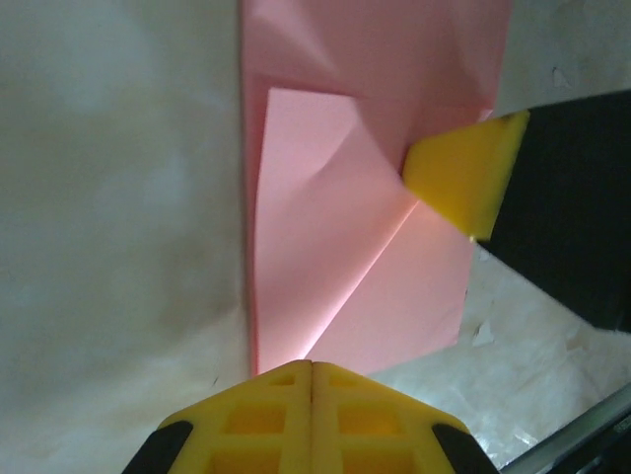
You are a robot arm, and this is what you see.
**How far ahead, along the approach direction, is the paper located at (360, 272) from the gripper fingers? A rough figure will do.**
around 5 centimetres

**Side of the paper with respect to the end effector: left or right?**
right

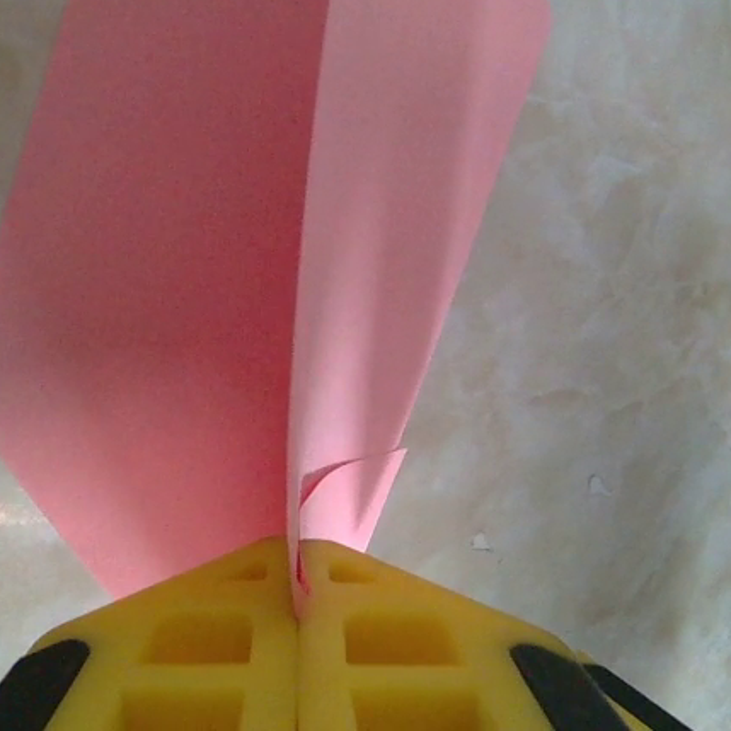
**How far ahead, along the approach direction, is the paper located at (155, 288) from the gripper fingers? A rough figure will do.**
around 4 centimetres

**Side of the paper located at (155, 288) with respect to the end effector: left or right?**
left

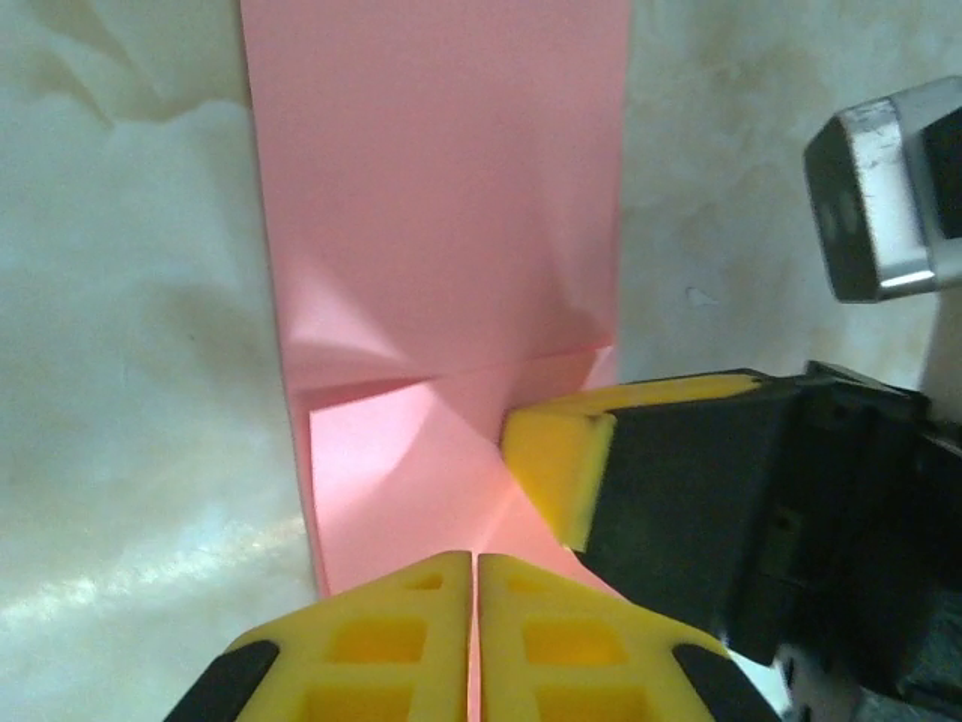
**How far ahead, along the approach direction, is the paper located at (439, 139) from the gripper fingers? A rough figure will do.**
around 8 centimetres

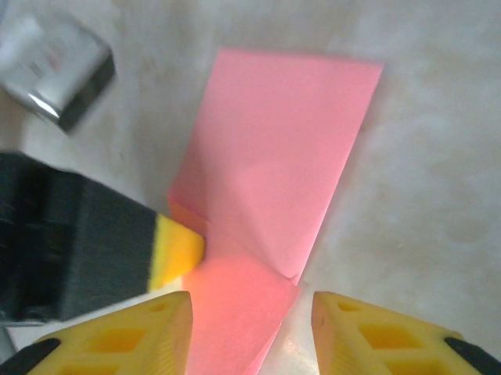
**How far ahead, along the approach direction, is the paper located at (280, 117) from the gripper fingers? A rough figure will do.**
around 9 centimetres

